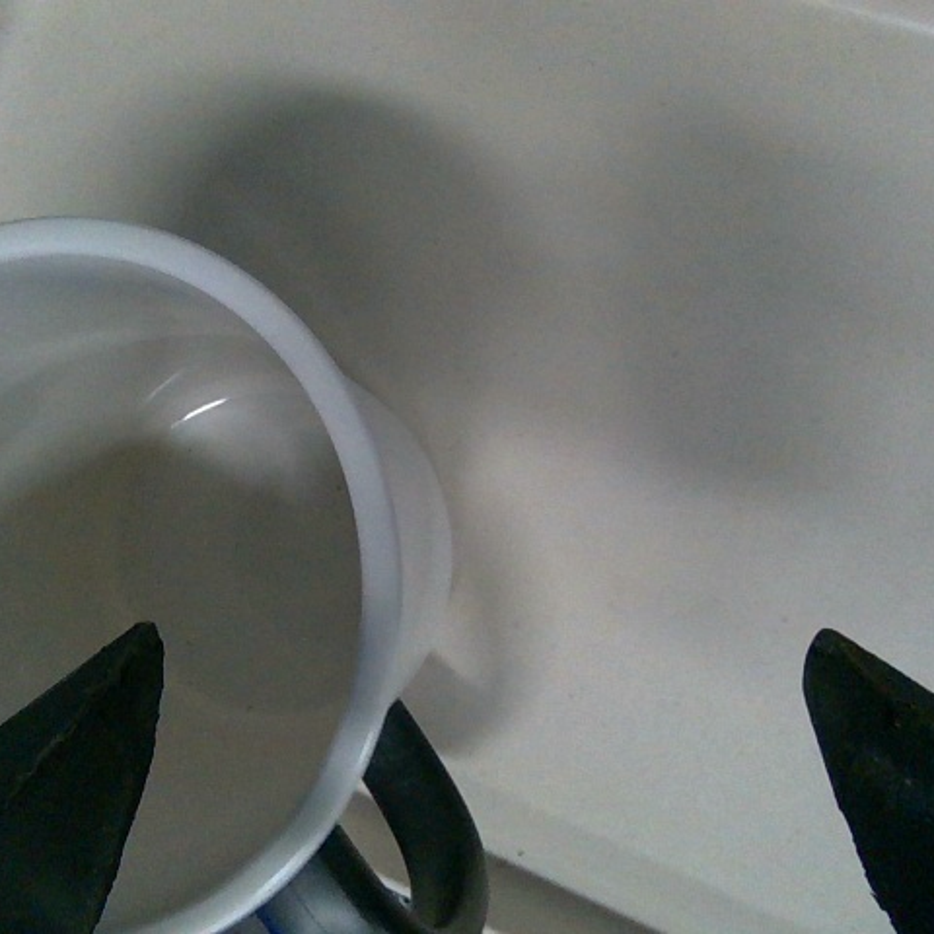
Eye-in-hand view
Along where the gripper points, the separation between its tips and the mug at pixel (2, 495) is 3.9 cm.
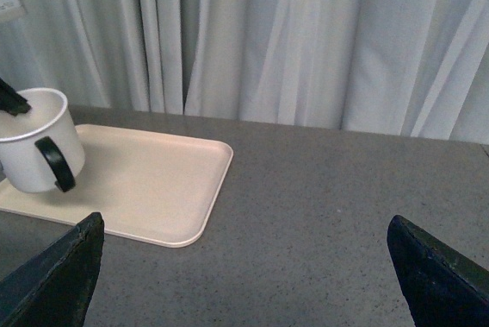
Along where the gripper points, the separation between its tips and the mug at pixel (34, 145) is 23.5 cm.
